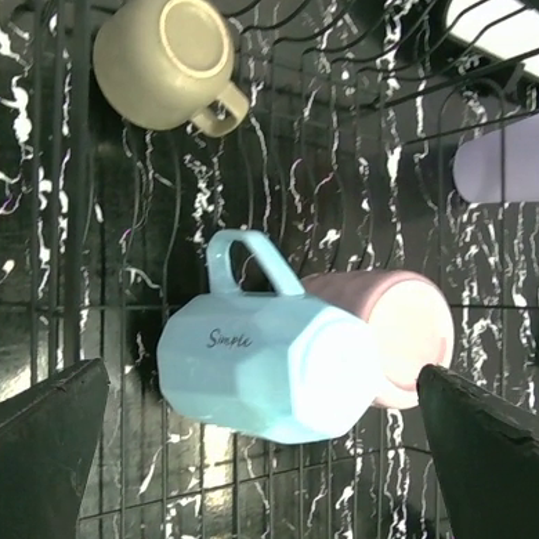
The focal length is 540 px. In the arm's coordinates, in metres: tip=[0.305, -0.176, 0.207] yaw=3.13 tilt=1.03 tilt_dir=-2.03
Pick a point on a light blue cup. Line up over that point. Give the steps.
Light blue cup: pixel (279, 365)
Going straight down, the gripper lands at: (65, 335)
Offset right in the image ~ 0.058 m
Offset up in the image ~ -0.008 m
Image right, in the arm's axes = (cos(yaw), sin(yaw)) = (cos(3.13), sin(3.13)) = (-1.000, 0.012)
Image up, in the arm's axes = (-sin(yaw), cos(yaw)) = (-0.012, -1.000)
Move = offset right * image right + offset up * image up = 0.058 * (-1.000, 0.012) + (-0.008) * (-0.012, -1.000) = (-0.058, 0.009) m
Target = tip + move = (0.305, -0.176) + (-0.058, 0.009) = (0.247, -0.167) m
Length of the move = sqrt((-0.058)**2 + 0.009**2) = 0.059 m
Lined up before moving (within 0.02 m)? 0.059 >= 0.02, so no
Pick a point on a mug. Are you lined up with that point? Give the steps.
Mug: pixel (163, 53)
Going straight down, the gripper lands at: (65, 335)
Offset right in the image ~ 0.021 m
Offset up in the image ~ 0.140 m
Image right, in the arm's axes = (cos(yaw), sin(yaw)) = (cos(3.13), sin(3.13)) = (-1.000, 0.012)
Image up, in the arm's axes = (-sin(yaw), cos(yaw)) = (-0.012, -1.000)
Move = offset right * image right + offset up * image up = 0.021 * (-1.000, 0.012) + 0.140 * (-0.012, -1.000) = (-0.023, -0.140) m
Target = tip + move = (0.305, -0.176) + (-0.023, -0.140) = (0.282, -0.316) m
Length of the move = sqrt((-0.023)**2 + (-0.140)**2) = 0.142 m
Lined up (within 0.02 m)? 0.142 >= 0.02, so no
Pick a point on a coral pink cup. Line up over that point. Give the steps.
Coral pink cup: pixel (405, 310)
Going straight down, the gripper lands at: (65, 335)
Offset right in the image ~ 0.163 m
Offset up in the image ~ 0.017 m
Image right, in the arm's axes = (cos(yaw), sin(yaw)) = (cos(3.13), sin(3.13)) = (-1.000, 0.012)
Image up, in the arm's axes = (-sin(yaw), cos(yaw)) = (-0.012, -1.000)
Move = offset right * image right + offset up * image up = 0.163 * (-1.000, 0.012) + 0.017 * (-0.012, -1.000) = (-0.163, -0.015) m
Target = tip + move = (0.305, -0.176) + (-0.163, -0.015) = (0.142, -0.191) m
Length of the move = sqrt((-0.163)**2 + (-0.015)**2) = 0.164 m
Lined up before moving (within 0.02 m)? 0.164 >= 0.02, so no
